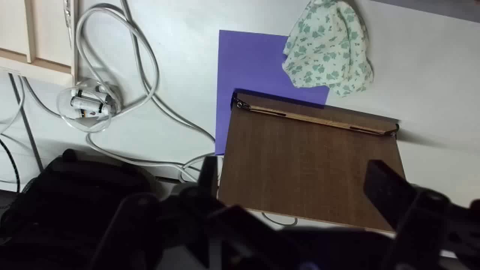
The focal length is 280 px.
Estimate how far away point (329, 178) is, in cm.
57.1
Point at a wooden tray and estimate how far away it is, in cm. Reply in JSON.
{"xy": [41, 69], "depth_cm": 61.3}
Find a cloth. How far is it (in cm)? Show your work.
Pixel: (328, 48)
Edges: (283, 48), (368, 48)
Span in pixels = 368 − 283 = 85 px
Real span ≈ 16.7 cm
Distance from the camera = focal length × real span ÷ span in pixels = 280 × 16.7 ÷ 85 = 55.0 cm
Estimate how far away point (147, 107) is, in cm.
69.0
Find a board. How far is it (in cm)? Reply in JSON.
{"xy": [308, 153], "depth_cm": 59.6}
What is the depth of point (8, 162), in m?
0.817
